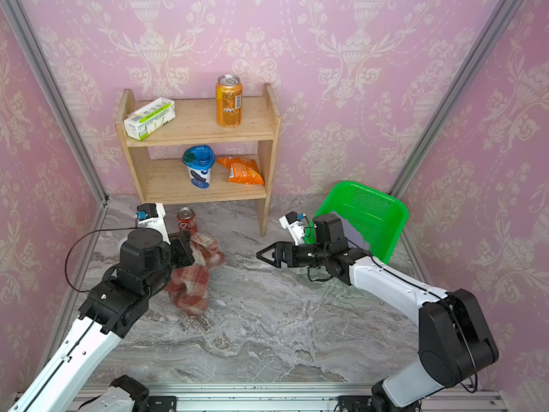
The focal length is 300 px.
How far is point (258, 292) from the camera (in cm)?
96.2
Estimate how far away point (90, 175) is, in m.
1.145
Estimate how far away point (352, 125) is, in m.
1.017
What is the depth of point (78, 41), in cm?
82.3
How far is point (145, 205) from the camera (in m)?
0.589
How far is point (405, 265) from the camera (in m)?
1.028
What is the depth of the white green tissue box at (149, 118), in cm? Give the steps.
Edge pixels: (124, 133), (174, 103)
Physical span ≈ 15.3 cm
Span in pixels = sqrt((174 - 124)^2 + (133 - 103)^2) = 58 px
Depth = focal length * physical span / span in pixels = 300 * 15.3 / 58 = 79.1 cm
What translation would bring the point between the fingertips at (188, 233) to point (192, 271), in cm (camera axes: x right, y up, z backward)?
0.3, -9.4, -3.7
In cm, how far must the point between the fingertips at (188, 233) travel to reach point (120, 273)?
22.6
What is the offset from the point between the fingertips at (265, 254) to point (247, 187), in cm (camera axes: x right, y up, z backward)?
-4.5, 20.2, -10.7
